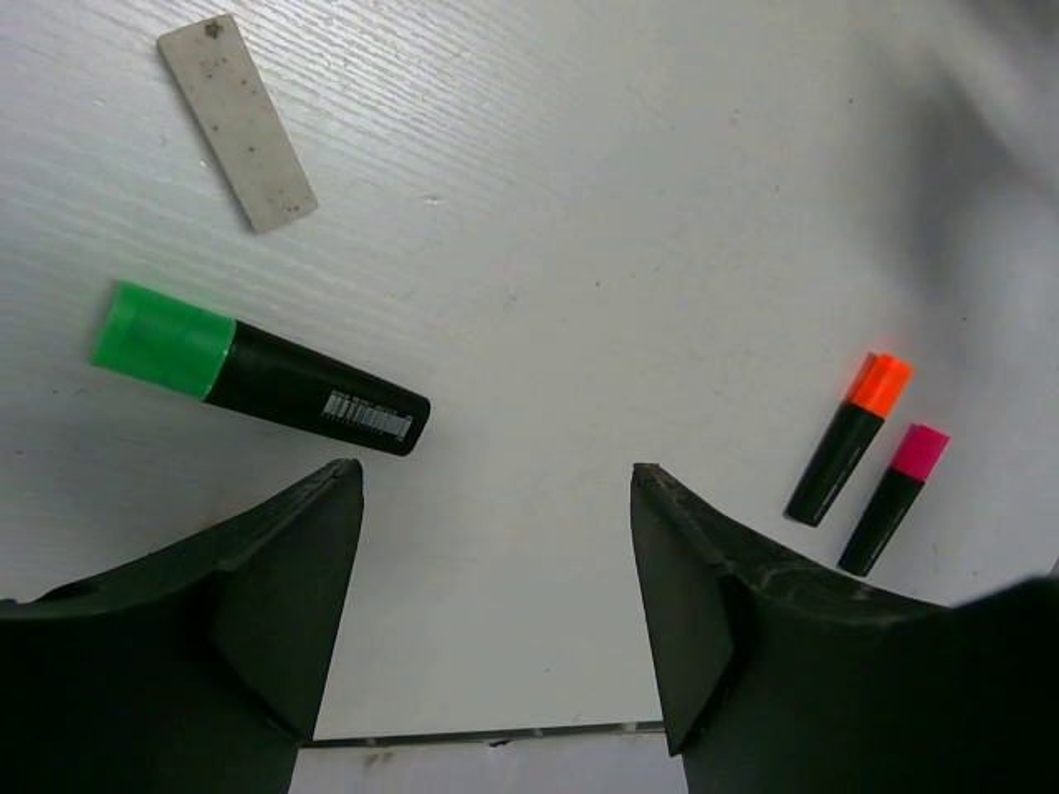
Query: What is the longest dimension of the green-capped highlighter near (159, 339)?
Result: 10.3 centimeters.
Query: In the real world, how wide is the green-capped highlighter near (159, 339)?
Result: 2.5 centimeters.
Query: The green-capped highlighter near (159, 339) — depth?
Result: 18.4 centimeters.
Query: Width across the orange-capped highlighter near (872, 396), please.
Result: 2.2 centimeters.
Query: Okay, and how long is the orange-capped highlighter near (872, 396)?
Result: 10.5 centimeters.
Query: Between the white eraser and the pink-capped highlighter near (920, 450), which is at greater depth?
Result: The pink-capped highlighter.
